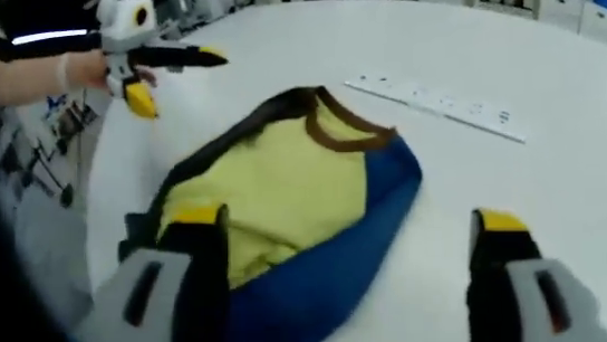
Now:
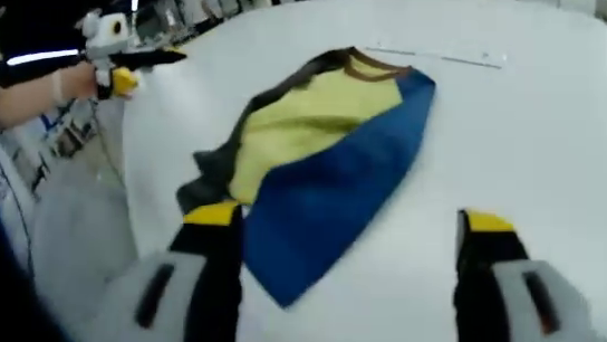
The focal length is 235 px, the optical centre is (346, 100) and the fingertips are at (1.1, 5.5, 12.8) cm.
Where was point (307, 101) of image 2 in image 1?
[246, 173]
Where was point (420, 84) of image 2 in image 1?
[398, 176]
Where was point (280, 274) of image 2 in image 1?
out of view
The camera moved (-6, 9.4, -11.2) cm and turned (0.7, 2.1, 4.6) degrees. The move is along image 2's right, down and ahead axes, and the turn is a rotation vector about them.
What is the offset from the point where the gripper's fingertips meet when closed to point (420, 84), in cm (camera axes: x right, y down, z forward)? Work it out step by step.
In image 1: (398, 176)
Lens distortion: small
With the camera's turn undone = (398, 176) rotated by (-0.7, -2.1, -4.6) degrees = (395, 175)
Parallax in y = 175 − 84 = 91 px
Pixels from centre = 175 − 100 = 75 px
Depth = (focal length × move down − pixels from centre × move ahead) ÷ parallax = (235 × 9.4 − 75 × (-11.2)) ÷ 91 = (2209 − (-840)) ÷ 91 = 3049 ÷ 91 = 33.5 cm
Right of the camera ≈ 10.9 cm
Down from the camera ≈ -2.4 cm
From the fingertips = (right, down, depth) − fingertips = (10.9, -2.4, 33.5) − (1.1, 5.5, 12.8) = (9.8, -7.9, 20.7) cm
Is that point where the fingertips would close? no
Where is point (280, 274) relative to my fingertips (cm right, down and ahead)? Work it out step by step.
In image 1: out of view, so can't triangulate
Depth by eye ≈ 15.7 cm
Right of the camera ≈ -5.7 cm
Down from the camera ≈ 15.1 cm
From the fingertips = (right, down, depth) − fingertips = (-5.7, 15.1, 15.7) − (1.1, 5.5, 12.8) = (-6.8, 9.6, 2.9) cm
Is that point where the fingertips would close? no
